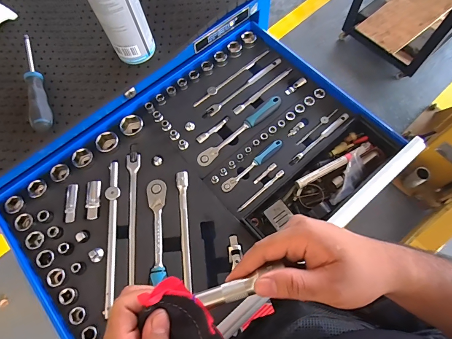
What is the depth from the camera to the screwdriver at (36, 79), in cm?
49.5
